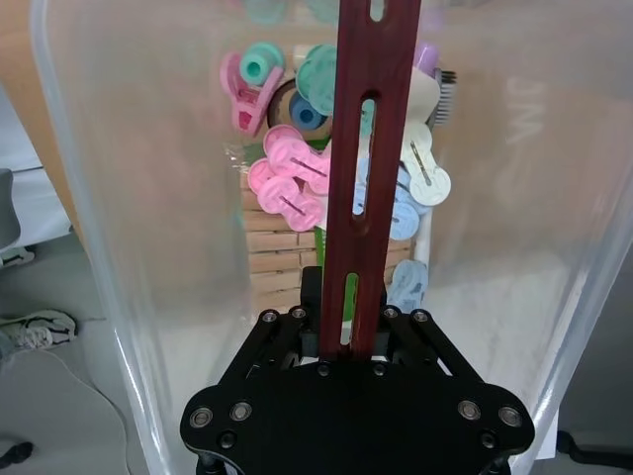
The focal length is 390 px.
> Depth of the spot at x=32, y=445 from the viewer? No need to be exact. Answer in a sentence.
From the viewpoint of this photo, the spot at x=32, y=445 is 133cm away.
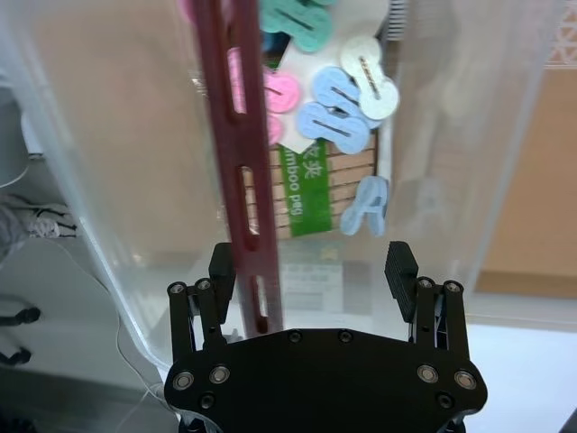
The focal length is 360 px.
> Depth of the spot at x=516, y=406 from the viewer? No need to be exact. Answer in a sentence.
From the viewpoint of this photo, the spot at x=516, y=406 is 40cm away.
